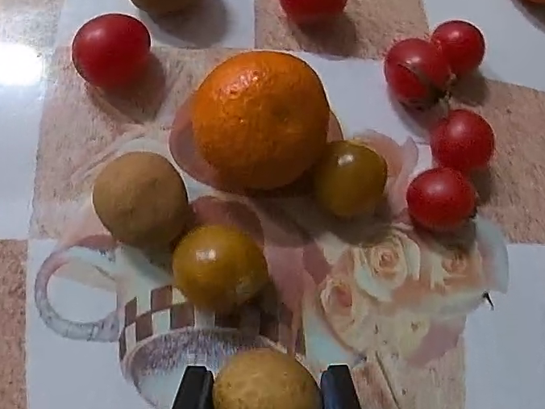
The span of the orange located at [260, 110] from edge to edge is 1.4 inches.
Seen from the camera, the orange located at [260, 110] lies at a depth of 4.5 inches.
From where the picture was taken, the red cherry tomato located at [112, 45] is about 5.0 inches away.
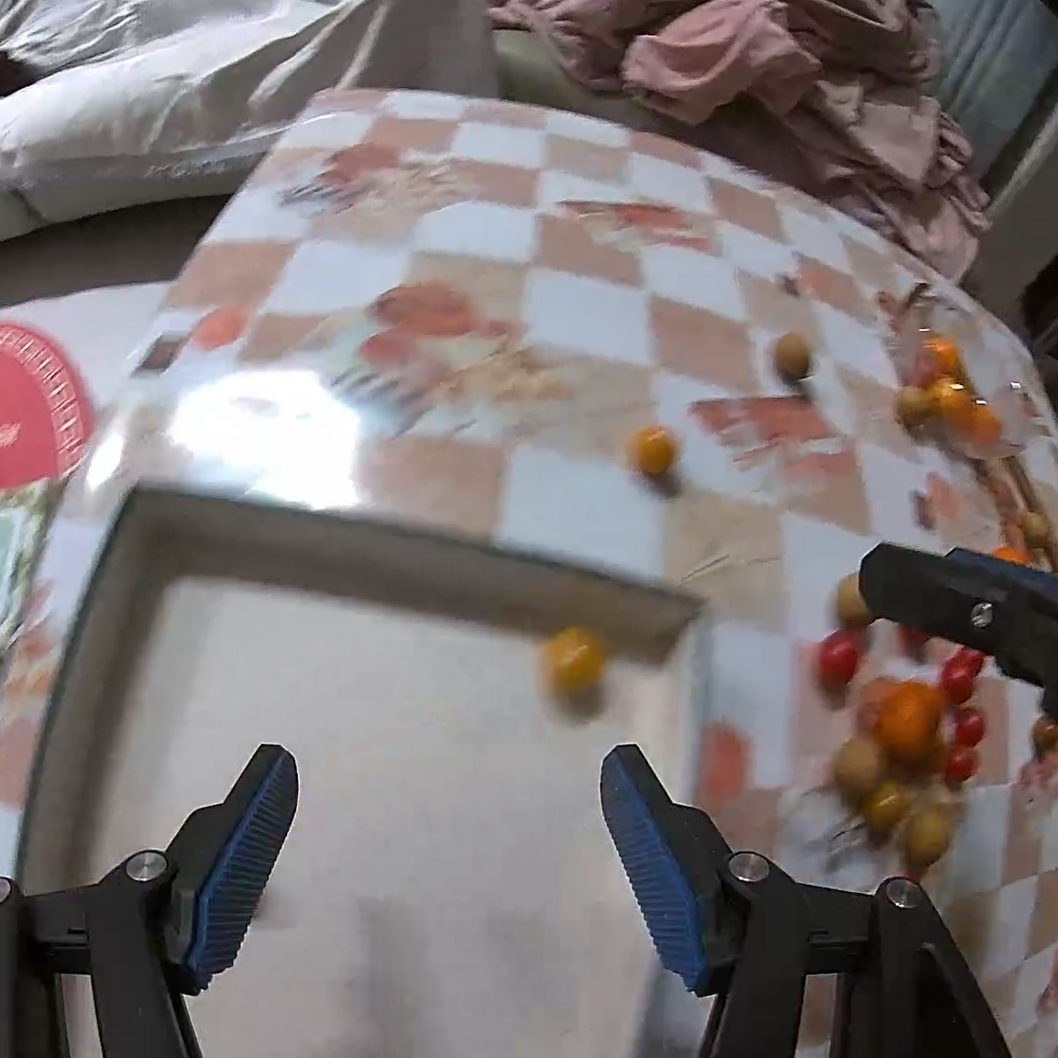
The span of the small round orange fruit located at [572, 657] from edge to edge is 0.8 inches.
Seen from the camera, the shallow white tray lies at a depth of 6.3 inches.
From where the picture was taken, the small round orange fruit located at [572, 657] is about 7.4 inches away.
